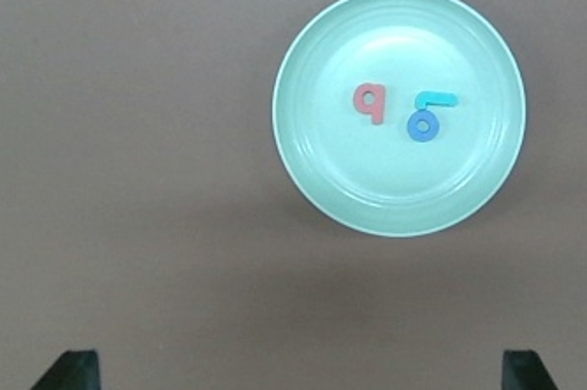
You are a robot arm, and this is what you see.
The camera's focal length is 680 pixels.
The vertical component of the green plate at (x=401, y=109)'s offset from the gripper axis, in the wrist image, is 3 centimetres up.
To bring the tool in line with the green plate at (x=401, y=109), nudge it right.
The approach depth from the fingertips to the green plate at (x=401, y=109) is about 39 centimetres.
